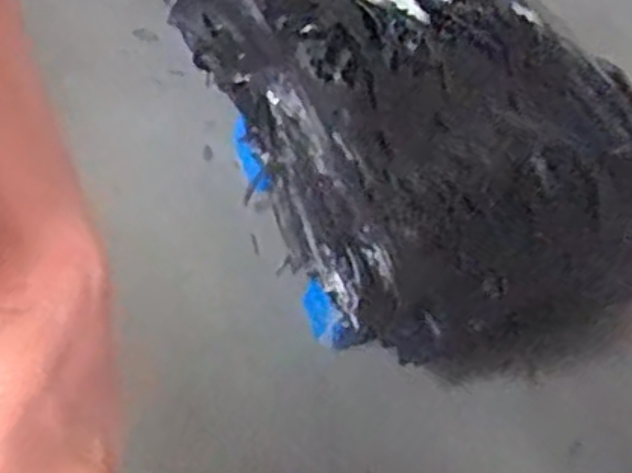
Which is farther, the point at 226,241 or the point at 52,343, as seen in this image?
the point at 226,241

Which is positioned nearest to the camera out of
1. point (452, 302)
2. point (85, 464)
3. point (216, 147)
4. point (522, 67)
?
point (85, 464)

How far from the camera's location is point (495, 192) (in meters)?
1.338

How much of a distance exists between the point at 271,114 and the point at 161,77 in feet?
1.419

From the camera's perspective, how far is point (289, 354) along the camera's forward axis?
4.611 ft

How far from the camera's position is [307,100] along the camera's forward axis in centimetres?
131.9

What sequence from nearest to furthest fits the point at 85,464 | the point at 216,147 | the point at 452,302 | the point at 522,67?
the point at 85,464, the point at 452,302, the point at 522,67, the point at 216,147

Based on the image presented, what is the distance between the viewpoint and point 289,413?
1.376 m

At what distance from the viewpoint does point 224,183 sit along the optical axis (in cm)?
156.3

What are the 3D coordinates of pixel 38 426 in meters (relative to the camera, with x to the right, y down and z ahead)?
(-0.084, 0.058, 0.253)

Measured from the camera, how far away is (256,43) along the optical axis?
1.388 metres

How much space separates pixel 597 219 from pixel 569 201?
46 mm

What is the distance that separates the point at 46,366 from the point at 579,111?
1294 millimetres

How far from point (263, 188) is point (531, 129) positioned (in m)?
0.434

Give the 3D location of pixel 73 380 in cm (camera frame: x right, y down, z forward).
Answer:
(-7.6, 4.5, 26.4)

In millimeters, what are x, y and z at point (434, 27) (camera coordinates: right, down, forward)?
(195, -349, 1430)

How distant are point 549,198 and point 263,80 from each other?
466mm

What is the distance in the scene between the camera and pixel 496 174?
1351 millimetres

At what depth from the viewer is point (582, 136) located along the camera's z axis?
140.3 centimetres

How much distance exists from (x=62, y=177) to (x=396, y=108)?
1.079 meters

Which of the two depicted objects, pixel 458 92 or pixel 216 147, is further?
pixel 216 147

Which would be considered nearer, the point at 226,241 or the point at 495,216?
the point at 495,216

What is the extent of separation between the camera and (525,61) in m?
1.444
